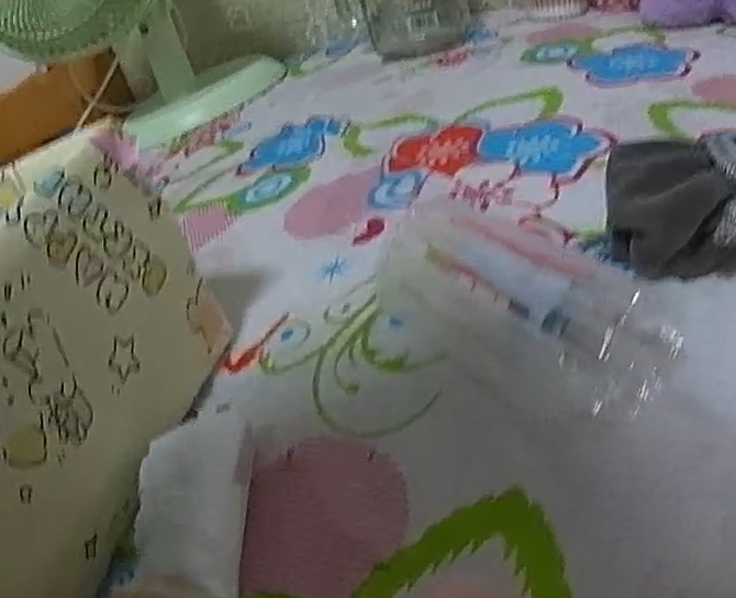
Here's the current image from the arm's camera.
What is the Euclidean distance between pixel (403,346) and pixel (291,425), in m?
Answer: Best guess: 0.045 m.
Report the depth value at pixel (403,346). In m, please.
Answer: Close to 0.223 m.
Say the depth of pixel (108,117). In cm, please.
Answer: It's 75.7 cm away.
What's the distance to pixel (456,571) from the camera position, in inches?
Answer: About 5.8 in from the camera.
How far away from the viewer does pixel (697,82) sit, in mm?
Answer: 347 mm or so.
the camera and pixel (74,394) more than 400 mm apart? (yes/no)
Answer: no
